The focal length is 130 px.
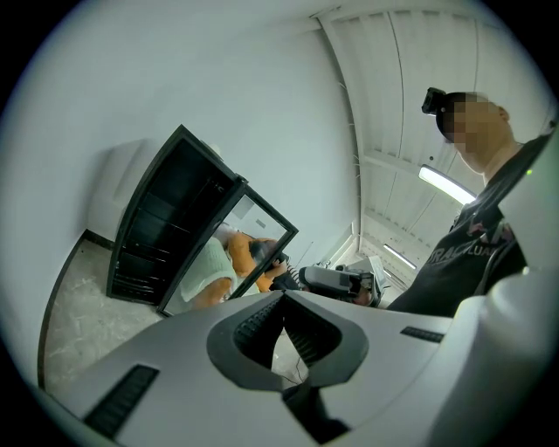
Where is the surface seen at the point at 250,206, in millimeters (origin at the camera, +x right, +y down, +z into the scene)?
(-154, -91, 642)

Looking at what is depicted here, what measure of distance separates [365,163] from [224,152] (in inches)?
90.77

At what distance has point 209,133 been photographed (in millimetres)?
762

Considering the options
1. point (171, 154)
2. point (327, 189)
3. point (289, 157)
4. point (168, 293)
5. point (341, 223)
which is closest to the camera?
point (171, 154)

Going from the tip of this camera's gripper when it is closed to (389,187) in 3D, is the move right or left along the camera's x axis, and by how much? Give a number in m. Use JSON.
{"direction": "right", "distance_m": 2.089}

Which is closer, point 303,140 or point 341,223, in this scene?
point 303,140

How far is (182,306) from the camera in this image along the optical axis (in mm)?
682

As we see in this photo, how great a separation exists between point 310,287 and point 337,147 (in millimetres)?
2043

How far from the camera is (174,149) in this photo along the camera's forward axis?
0.377 m

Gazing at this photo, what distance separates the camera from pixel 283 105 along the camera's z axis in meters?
0.945

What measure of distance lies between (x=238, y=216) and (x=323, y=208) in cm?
183.7

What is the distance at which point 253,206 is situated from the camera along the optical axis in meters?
0.645

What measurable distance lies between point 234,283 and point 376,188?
121.27 inches

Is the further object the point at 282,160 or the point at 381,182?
the point at 381,182

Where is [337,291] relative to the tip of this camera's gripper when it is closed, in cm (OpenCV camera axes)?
(8.0, 5.1, 7.4)

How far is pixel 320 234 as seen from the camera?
8.564 ft

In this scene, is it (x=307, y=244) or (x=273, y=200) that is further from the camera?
(x=307, y=244)

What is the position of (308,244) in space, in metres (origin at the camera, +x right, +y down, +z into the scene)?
(0.544, 0.397, 2.539)

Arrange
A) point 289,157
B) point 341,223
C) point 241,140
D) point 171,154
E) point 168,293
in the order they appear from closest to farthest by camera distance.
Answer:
point 171,154
point 168,293
point 241,140
point 289,157
point 341,223

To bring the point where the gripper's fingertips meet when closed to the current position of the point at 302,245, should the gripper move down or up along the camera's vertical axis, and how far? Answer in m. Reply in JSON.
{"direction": "down", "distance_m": 0.339}

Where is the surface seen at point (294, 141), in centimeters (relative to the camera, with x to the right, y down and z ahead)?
(14.2, -86.4, 123.2)

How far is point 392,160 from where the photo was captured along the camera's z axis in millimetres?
1517

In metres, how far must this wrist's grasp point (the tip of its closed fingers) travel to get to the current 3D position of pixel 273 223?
0.577

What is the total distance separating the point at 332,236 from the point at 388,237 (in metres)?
2.017

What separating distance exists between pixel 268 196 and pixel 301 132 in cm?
78.5

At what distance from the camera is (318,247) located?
2896mm

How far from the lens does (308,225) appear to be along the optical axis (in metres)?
2.190
